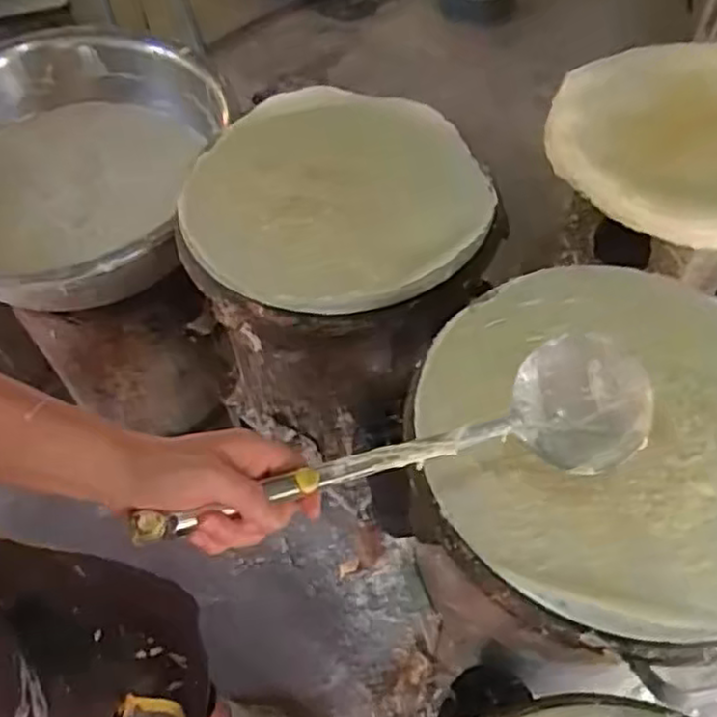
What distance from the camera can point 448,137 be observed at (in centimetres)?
96.5

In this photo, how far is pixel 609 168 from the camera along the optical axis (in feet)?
2.839

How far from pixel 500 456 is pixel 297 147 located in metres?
0.530

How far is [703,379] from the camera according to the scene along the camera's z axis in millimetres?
698

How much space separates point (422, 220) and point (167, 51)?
2.123 ft

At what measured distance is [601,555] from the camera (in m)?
0.599

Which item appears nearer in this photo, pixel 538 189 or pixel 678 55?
pixel 678 55

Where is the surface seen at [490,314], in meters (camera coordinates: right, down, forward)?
(0.142, -0.048, 0.757)

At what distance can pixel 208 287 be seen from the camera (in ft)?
2.763

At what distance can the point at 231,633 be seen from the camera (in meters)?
1.370

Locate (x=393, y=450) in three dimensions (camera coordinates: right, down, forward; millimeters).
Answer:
(23, 60, 468)

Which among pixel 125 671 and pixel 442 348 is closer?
pixel 125 671

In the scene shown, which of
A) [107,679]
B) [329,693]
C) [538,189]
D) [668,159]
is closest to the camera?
[107,679]

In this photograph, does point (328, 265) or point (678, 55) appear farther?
point (678, 55)

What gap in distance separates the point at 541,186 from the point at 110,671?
6.169ft

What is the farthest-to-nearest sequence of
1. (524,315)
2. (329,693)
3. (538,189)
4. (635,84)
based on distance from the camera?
(538,189) > (329,693) > (635,84) > (524,315)

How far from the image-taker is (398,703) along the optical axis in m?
1.285

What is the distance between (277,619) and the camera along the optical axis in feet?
4.559

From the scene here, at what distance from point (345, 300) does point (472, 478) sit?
10.05 inches

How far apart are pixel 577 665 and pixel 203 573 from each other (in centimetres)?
89.5

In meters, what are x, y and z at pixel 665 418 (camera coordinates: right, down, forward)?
(0.292, 0.056, 0.668)

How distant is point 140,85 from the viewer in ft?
4.168

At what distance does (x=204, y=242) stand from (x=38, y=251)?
0.430 m
